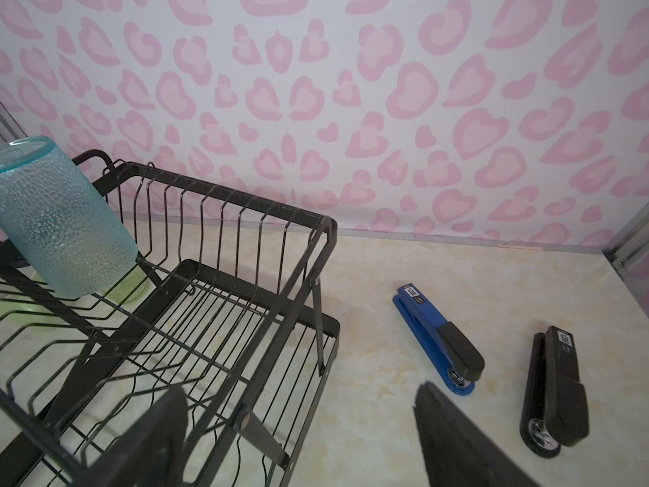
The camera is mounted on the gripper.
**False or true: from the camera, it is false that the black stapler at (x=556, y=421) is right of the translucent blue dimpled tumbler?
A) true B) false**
B) false

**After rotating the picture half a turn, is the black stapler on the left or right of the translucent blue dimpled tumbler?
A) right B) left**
B) left

